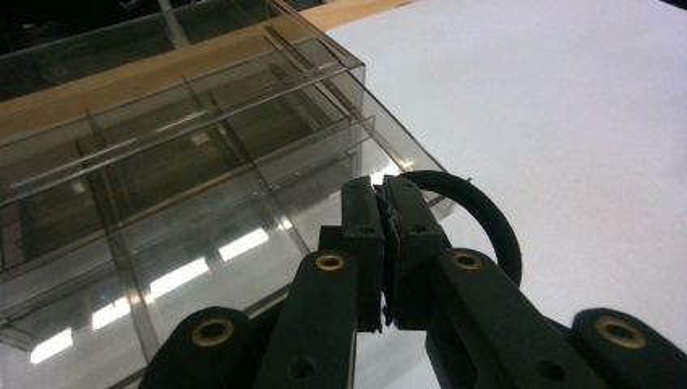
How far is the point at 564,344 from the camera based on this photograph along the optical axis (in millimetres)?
52

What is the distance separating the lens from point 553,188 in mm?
274

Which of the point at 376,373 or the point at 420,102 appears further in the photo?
the point at 420,102

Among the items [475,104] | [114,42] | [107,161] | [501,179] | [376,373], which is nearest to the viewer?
[107,161]

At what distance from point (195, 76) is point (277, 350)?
268 millimetres

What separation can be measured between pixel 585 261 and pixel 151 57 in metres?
0.33

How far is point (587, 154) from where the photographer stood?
0.969ft

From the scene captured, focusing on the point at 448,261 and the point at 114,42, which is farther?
the point at 114,42

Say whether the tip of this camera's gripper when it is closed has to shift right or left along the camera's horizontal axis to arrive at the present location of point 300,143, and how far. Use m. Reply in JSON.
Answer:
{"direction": "left", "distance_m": 0.034}

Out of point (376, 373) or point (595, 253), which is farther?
point (595, 253)

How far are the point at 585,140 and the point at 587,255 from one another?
4.72 inches

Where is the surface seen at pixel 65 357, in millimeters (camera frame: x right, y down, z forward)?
(-163, 95, 205)

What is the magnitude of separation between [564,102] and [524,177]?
115 mm

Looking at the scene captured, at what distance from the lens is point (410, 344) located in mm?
207

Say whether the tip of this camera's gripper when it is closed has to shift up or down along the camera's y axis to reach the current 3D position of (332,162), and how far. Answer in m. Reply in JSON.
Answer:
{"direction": "up", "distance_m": 0.026}

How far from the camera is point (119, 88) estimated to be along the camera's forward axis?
0.827 feet

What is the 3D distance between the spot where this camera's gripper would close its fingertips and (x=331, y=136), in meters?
0.10

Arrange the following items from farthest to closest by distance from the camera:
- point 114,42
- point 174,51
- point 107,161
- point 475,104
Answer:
point 475,104 > point 174,51 > point 114,42 > point 107,161

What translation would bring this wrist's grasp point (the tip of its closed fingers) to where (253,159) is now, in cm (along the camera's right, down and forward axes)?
(-5.8, -2.6, 7.6)

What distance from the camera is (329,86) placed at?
0.709 feet

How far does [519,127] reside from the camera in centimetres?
31.6

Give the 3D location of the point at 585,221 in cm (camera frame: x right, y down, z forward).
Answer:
(17.7, 1.9, 25.6)

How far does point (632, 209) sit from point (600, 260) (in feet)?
0.19

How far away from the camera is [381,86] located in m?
0.35

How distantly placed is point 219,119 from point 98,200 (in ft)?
0.23

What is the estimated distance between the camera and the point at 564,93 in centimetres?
34.5

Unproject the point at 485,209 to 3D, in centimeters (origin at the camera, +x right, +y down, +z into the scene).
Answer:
(4.0, 0.4, 9.9)
